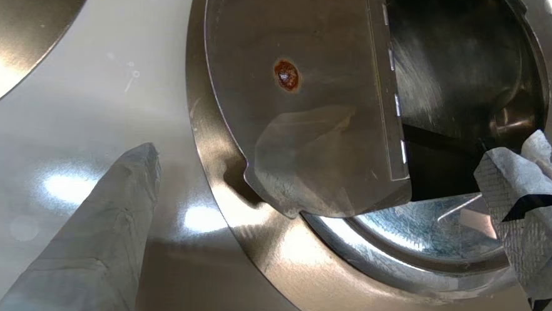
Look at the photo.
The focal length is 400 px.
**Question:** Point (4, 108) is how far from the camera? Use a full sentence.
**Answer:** From where the picture was taken, point (4, 108) is about 0.170 meters away.

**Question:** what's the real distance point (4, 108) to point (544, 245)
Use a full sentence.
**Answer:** A string stretched from point (4, 108) to point (544, 245) would measure 0.195 meters.

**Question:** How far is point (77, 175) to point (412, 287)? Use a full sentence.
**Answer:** Going straight from point (77, 175) to point (412, 287) covers 0.171 meters.

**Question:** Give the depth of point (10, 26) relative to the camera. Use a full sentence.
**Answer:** In this image, the depth of point (10, 26) is roughly 0.174 meters.

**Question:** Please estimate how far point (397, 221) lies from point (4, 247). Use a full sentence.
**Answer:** The distance separating point (397, 221) and point (4, 247) is roughly 0.178 meters.

